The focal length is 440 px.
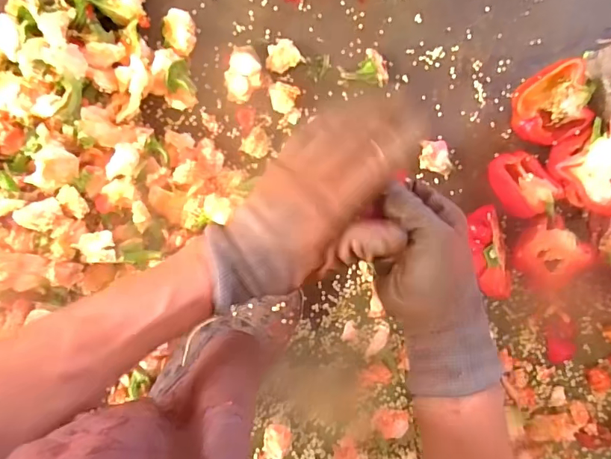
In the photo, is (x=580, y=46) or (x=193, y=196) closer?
(x=193, y=196)

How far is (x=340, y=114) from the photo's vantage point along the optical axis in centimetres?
50.8

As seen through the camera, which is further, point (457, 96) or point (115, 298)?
point (457, 96)

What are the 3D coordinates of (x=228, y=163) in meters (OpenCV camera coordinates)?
(-0.084, -0.073, 0.489)

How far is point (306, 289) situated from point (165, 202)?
0.582 ft

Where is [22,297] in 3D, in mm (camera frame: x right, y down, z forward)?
(-262, 63, 410)

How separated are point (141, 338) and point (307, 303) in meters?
0.247

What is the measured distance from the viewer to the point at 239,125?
0.486 meters

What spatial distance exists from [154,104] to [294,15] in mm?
185

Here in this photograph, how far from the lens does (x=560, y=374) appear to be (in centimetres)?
52.0

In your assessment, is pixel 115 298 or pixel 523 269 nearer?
pixel 115 298

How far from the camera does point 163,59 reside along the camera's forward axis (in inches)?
17.93

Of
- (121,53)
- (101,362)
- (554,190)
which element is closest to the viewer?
(101,362)

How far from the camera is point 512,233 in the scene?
52.2 cm

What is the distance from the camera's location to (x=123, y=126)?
0.444 meters

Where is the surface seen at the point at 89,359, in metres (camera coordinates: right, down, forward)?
(-0.125, 0.075, 0.256)

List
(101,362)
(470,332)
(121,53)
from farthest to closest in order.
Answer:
(121,53) > (470,332) > (101,362)

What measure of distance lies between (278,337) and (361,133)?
245mm

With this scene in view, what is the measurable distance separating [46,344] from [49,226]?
181 mm

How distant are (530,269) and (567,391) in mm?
160

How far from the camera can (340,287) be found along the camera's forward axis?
49.7cm

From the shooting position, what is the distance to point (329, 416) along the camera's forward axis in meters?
0.486

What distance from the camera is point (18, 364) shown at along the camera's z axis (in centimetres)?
24.7
